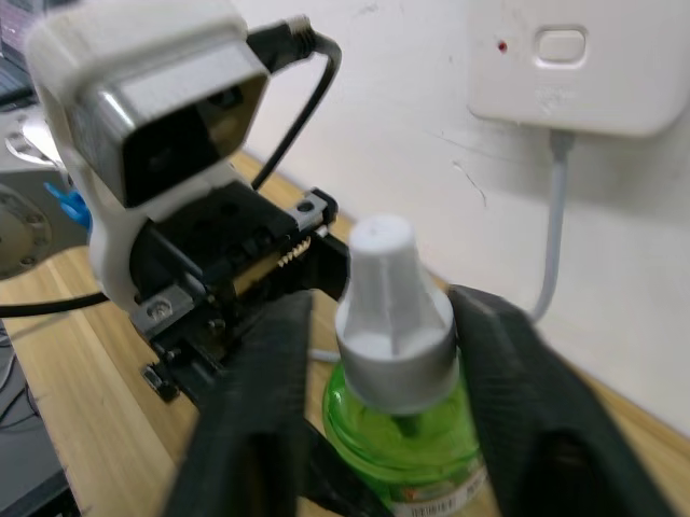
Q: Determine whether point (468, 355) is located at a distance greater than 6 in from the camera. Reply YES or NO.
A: NO
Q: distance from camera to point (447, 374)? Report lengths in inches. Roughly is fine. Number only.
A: 4
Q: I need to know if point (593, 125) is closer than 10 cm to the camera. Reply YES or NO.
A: NO
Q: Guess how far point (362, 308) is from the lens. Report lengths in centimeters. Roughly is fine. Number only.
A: 9
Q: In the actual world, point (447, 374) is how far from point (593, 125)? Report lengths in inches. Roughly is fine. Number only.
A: 7
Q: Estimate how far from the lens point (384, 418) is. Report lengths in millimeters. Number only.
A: 99
